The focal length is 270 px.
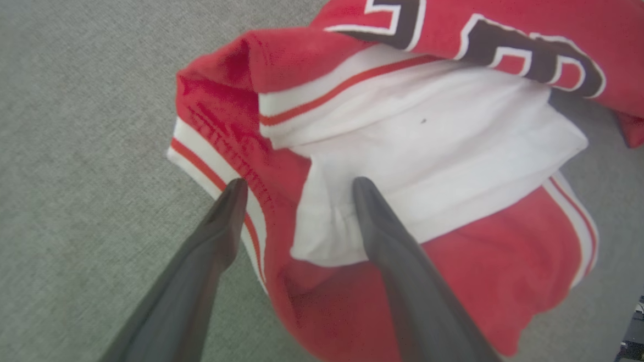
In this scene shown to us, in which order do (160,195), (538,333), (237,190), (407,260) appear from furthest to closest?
1. (538,333)
2. (160,195)
3. (237,190)
4. (407,260)

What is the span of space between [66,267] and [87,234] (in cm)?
1.5

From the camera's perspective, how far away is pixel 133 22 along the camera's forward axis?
128 millimetres

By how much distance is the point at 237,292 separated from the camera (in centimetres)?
11.2

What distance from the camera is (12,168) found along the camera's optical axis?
0.107 meters

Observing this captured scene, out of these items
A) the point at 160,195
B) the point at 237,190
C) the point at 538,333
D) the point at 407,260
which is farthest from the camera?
the point at 538,333

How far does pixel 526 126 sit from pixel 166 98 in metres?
0.167

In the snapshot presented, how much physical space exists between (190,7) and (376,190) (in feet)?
0.449

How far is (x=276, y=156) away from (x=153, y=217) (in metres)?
0.061

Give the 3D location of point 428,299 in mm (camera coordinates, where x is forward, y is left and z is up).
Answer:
(63, -24, -27)

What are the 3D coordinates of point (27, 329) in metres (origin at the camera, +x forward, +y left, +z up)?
(0.097, 0.117, -0.060)

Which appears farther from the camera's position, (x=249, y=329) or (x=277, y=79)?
(x=249, y=329)

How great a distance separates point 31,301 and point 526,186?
0.695 ft

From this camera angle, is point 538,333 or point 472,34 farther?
point 538,333

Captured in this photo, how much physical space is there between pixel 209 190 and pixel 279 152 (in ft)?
0.111

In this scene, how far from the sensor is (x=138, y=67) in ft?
0.405

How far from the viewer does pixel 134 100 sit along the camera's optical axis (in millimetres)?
120

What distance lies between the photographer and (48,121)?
0.371 feet

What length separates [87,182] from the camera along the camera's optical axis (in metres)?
0.110

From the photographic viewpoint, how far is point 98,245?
106 mm

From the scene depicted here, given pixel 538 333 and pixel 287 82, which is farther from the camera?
pixel 538 333

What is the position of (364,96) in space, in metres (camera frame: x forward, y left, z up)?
(0.109, -0.017, 0.035)

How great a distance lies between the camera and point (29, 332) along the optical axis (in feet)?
0.318
